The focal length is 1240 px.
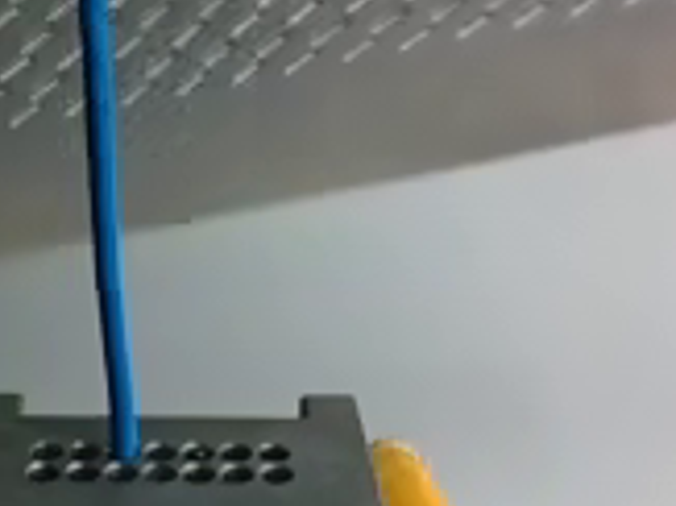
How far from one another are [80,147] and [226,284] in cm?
15.5

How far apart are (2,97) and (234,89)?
0.269 ft

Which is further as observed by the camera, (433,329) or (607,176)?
(433,329)

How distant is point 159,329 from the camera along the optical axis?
23.39 inches

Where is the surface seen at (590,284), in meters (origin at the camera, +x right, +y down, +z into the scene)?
(0.120, 0.015, 0.627)

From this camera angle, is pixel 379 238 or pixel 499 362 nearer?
pixel 379 238

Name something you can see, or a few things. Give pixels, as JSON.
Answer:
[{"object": "dark grey block-shaped connector", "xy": [155, 491]}, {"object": "thin blue cable", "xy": [97, 134]}]

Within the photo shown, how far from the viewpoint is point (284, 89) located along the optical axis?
17.66 inches

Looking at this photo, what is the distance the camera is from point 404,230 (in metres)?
0.568

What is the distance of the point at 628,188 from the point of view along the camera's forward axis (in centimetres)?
58.4

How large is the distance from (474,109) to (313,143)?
6.1 cm

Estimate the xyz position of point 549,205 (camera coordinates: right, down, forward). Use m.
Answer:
(0.093, -0.021, 0.579)

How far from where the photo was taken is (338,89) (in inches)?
17.92

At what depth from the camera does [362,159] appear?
18.92 inches

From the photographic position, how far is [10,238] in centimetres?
46.3

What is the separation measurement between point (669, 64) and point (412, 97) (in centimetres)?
9.6

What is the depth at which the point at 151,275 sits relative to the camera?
1.869 feet

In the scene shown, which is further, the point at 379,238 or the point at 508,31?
the point at 379,238
